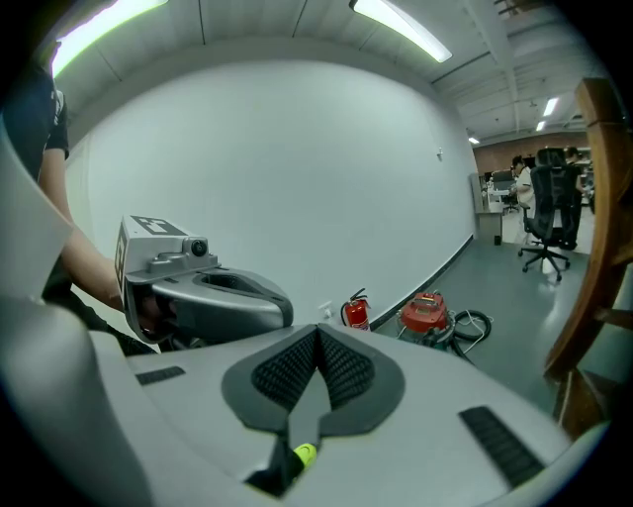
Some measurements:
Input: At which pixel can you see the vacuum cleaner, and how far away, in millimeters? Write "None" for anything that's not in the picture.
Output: (426, 311), 564 mm
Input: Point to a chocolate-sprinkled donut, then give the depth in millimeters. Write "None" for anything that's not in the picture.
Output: None
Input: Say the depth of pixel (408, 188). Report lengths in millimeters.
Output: 1030 mm
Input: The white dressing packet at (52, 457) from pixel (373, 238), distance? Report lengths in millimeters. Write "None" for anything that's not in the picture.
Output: None
